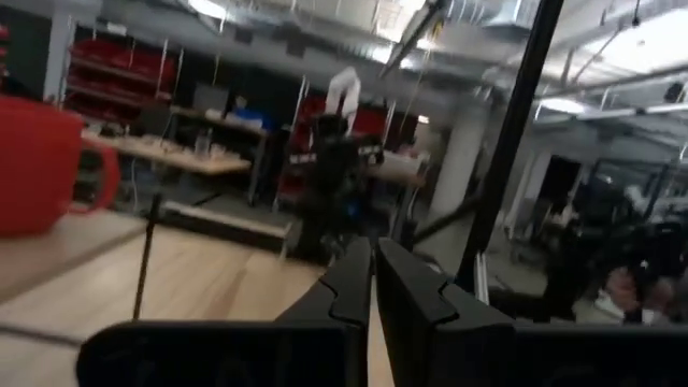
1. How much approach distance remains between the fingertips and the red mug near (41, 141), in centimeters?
Around 14.1 cm.
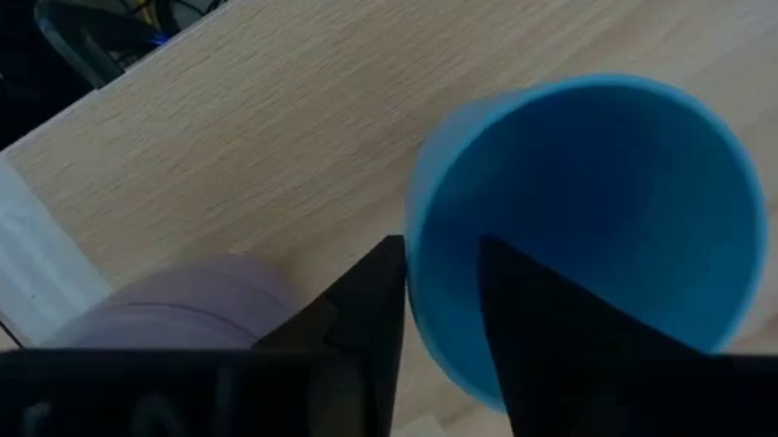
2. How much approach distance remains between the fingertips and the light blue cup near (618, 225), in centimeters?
Around 3.0 cm.
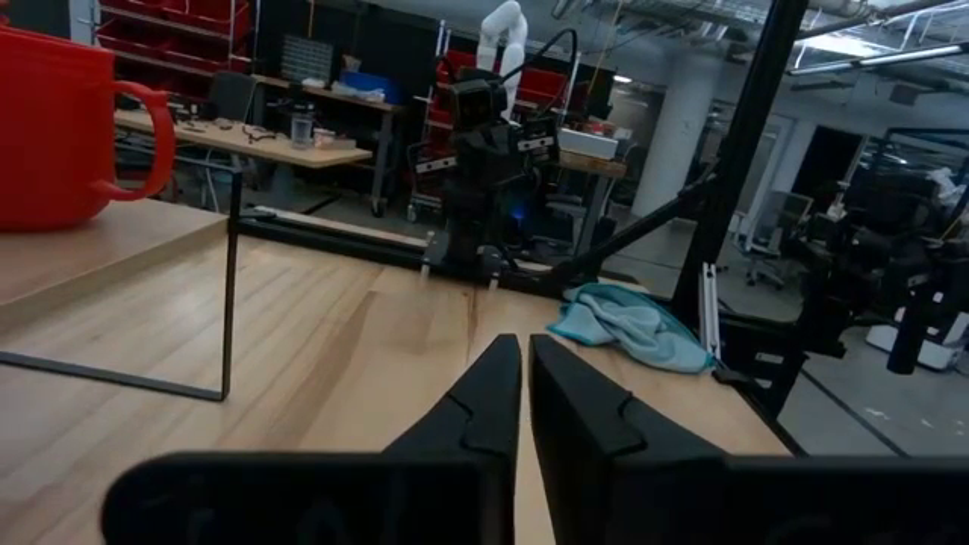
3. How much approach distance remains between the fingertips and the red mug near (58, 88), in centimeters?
Around 14.4 cm.
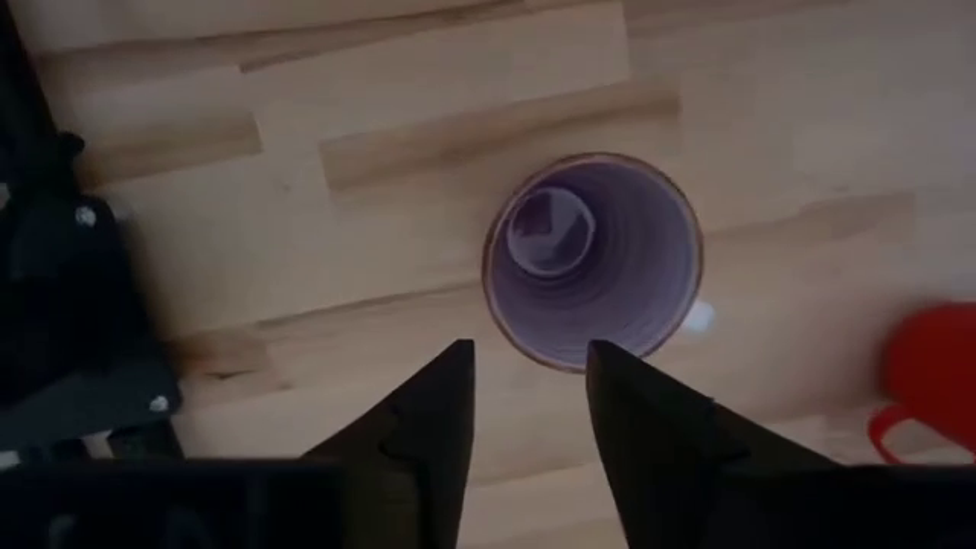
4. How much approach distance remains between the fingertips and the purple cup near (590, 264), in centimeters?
Around 16.4 cm.
